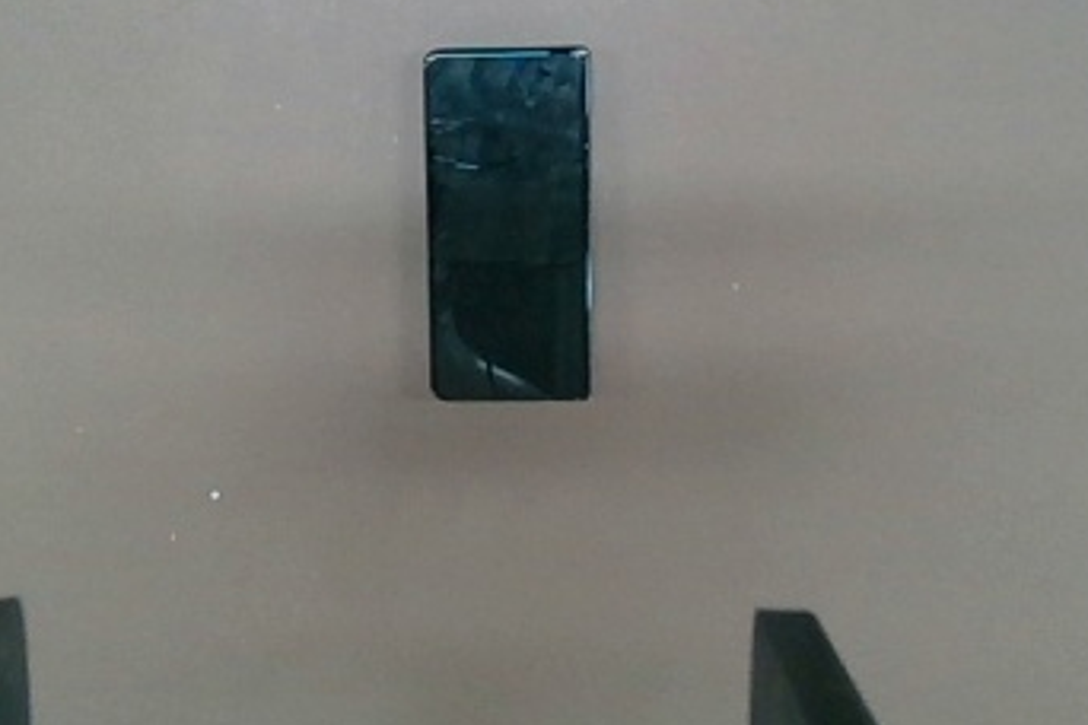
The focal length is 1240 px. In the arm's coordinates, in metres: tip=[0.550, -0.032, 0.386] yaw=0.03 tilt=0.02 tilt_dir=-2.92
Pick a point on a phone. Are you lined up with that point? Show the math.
Phone: pixel (510, 224)
Where the gripper would land: (465, 220)
Offset right in the picture ≈ 0.019 m
Offset up in the picture ≈ -0.002 m
Picture right, in the arm's axes = (cos(yaw), sin(yaw)) = (cos(0.03), sin(0.03)) = (1.000, 0.030)
Picture up, in the arm's axes = (-sin(yaw), cos(yaw)) = (-0.030, 1.000)
Move = offset right · picture right + offset up · picture up = 0.019 · (1.000, 0.030) + (-0.002) · (-0.030, 1.000) = (0.019, -0.001) m
Target = tip + move = (0.550, -0.032) + (0.019, -0.001) = (0.569, -0.033) m
Distance to move = √(0.019² + (-0.001)²) = 0.019 m
Lined up (within 0.02 m)? 0.019 < 0.02, so yes
